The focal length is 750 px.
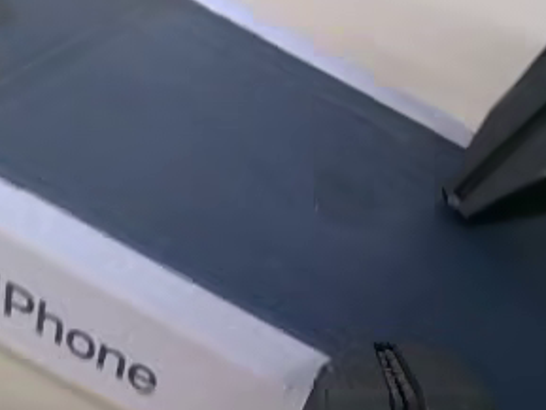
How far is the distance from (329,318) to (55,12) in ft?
0.296

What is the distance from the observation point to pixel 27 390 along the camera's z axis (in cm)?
11.6

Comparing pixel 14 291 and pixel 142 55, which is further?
pixel 142 55

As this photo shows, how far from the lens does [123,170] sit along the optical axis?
12.5 centimetres

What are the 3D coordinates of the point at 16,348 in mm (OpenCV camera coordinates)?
(-41, 23, 119)

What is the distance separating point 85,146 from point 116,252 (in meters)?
0.025

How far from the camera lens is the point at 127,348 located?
0.109m

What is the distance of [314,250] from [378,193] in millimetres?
24

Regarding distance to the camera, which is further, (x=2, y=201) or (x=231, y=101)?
(x=231, y=101)

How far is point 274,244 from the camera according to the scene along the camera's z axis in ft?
0.400

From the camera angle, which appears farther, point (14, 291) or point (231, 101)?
point (231, 101)

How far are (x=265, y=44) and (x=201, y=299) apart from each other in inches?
3.37

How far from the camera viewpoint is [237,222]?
0.123 metres

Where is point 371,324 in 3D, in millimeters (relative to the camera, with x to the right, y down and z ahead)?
(15, 19, 114)

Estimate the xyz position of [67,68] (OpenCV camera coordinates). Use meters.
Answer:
(-0.038, -0.025, 0.144)

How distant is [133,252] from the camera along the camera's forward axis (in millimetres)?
112

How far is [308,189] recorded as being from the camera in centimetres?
13.7

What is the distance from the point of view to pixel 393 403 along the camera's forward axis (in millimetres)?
73

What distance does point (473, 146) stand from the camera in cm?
14.9

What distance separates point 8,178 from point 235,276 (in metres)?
0.038
